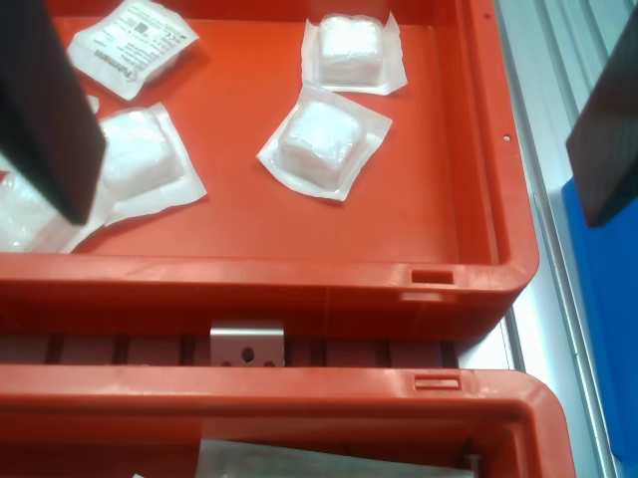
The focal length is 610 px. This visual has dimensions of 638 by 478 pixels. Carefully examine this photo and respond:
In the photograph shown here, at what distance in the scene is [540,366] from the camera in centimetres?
37.2

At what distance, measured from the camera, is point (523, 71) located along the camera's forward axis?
0.494 metres

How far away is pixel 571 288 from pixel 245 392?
234 mm

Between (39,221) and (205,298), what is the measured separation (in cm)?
13.2

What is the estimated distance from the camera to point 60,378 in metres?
0.282

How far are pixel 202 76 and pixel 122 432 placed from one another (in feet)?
0.905

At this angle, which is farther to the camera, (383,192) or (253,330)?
(383,192)

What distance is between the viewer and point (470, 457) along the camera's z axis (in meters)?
0.333

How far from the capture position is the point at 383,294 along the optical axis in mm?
314

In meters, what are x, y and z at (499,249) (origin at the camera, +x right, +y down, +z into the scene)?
(0.098, 0.009, 0.333)

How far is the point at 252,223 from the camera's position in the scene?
0.413 meters

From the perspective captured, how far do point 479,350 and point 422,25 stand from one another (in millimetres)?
281

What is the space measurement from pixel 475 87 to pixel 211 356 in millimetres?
234

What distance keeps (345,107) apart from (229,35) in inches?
4.98

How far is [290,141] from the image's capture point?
0.413 m

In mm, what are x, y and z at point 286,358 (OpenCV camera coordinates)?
(-20, 77, 369)

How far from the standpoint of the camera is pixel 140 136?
0.409 meters

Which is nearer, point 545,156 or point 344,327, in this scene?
point 344,327

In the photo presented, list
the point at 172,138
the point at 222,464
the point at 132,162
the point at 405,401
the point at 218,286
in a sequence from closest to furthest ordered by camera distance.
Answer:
the point at 405,401
the point at 218,286
the point at 222,464
the point at 132,162
the point at 172,138

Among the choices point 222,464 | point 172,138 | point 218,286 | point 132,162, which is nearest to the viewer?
point 218,286

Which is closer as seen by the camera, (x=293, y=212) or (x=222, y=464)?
(x=222, y=464)

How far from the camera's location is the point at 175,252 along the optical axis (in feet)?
1.312

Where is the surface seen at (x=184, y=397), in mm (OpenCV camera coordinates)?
(-61, 75, 277)
